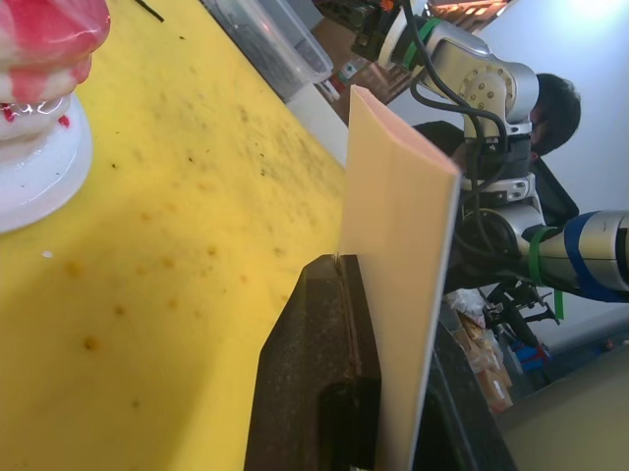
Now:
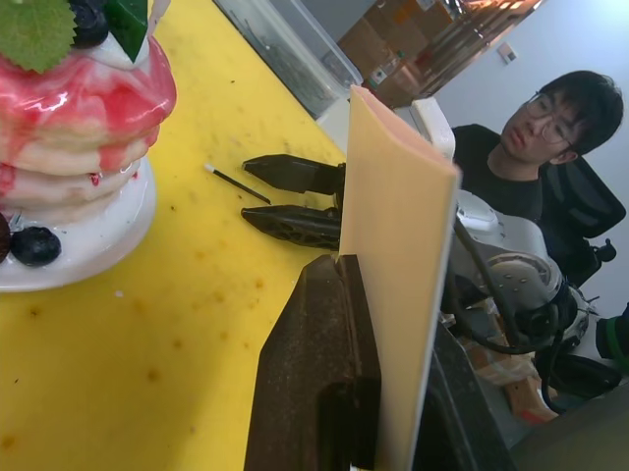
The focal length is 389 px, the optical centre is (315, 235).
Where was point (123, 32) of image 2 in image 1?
out of view
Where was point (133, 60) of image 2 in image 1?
out of view
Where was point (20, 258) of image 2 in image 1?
out of view
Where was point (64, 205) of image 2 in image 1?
out of view
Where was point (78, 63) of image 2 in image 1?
out of view
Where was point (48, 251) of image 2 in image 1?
out of view
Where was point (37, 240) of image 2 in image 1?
out of view
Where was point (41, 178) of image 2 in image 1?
out of view
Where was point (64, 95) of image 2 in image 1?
out of view
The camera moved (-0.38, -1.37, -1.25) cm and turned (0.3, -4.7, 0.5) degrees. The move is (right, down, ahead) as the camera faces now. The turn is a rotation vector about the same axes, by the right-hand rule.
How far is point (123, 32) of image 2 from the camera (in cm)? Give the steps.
In image 1: out of view, so can't triangulate
Estimated depth ≈ 10.1 cm
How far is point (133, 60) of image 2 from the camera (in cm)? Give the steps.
In image 1: out of view, so can't triangulate
Estimated depth ≈ 10.9 cm
